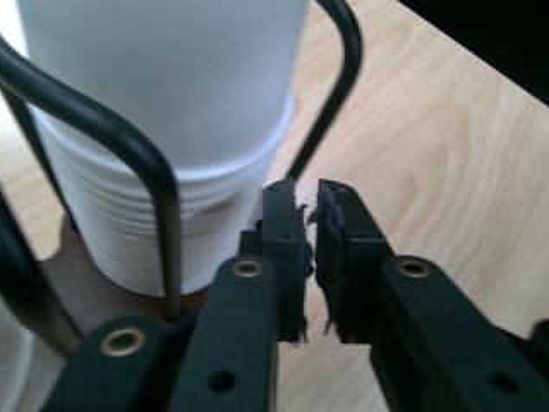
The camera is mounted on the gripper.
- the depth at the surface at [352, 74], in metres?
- 0.118 metres
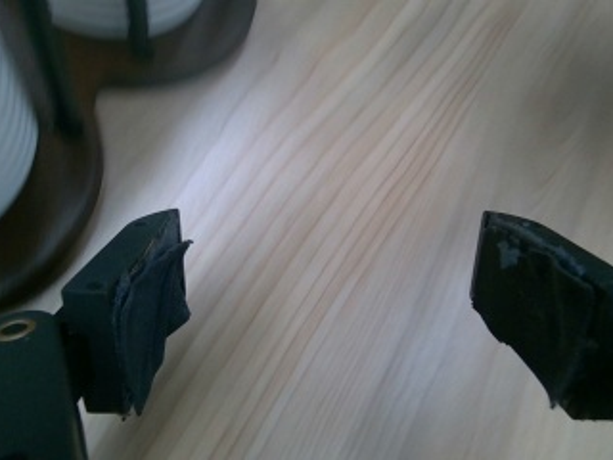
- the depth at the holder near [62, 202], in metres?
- 0.124 metres
